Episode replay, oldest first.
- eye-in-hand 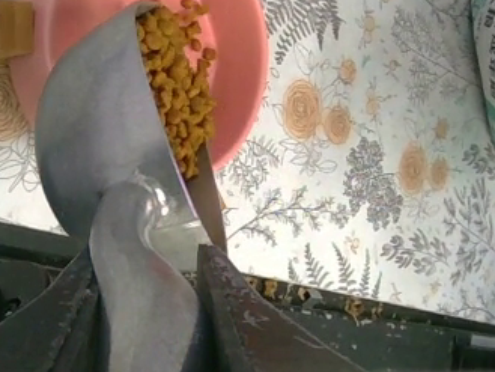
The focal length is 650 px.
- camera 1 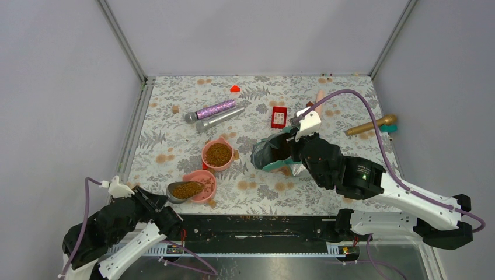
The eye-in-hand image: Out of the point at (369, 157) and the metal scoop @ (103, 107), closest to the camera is the metal scoop @ (103, 107).
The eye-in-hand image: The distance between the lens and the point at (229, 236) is 40.2 cm.
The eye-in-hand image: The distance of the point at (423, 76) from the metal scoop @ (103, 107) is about 43.1 cm.
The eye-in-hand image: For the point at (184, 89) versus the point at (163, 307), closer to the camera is the point at (163, 307).
